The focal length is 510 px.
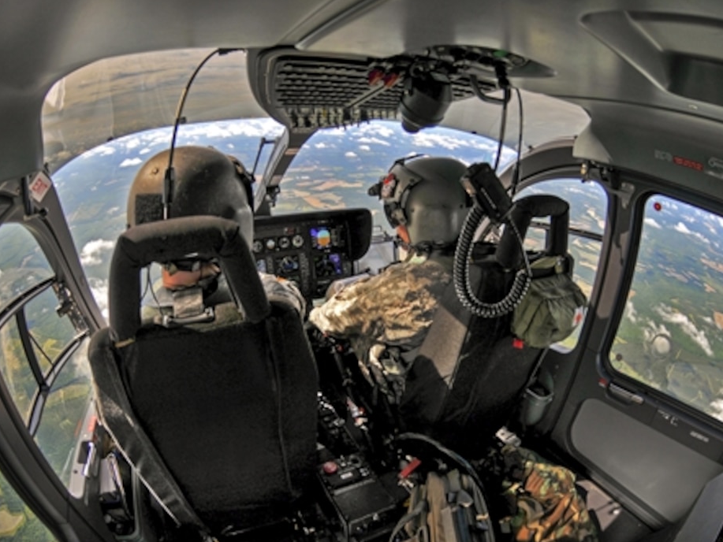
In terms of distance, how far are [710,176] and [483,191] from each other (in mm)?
967

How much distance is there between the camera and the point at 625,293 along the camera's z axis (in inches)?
111

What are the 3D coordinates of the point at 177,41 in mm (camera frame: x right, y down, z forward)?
(-444, -556, 1248)

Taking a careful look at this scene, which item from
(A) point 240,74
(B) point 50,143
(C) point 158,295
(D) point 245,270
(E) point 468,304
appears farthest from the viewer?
(A) point 240,74

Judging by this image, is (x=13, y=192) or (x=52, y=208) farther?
(x=52, y=208)

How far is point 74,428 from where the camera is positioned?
2723 millimetres

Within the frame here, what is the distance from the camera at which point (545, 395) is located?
322 centimetres

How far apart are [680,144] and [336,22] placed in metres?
1.66

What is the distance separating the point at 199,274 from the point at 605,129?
6.62ft

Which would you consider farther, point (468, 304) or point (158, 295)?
point (468, 304)

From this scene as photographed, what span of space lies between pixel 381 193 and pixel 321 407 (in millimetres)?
1278

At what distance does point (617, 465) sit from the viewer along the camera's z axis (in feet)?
9.27

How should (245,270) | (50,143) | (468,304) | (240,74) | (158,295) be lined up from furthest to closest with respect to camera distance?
1. (240,74)
2. (50,143)
3. (468,304)
4. (158,295)
5. (245,270)

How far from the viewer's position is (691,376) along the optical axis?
267 cm

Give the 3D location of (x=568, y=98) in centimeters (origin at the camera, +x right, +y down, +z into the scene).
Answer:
(90, -75, 219)

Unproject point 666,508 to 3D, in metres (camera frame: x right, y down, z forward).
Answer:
(1.58, 1.23, 2.59)

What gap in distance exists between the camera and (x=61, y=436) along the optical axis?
8.32 feet

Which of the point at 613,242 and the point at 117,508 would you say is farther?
the point at 613,242

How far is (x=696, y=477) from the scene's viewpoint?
8.09ft

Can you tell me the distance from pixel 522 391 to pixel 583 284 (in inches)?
32.0

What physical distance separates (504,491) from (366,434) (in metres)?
0.77

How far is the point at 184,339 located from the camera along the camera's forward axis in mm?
1556

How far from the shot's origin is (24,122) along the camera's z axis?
1.37 meters
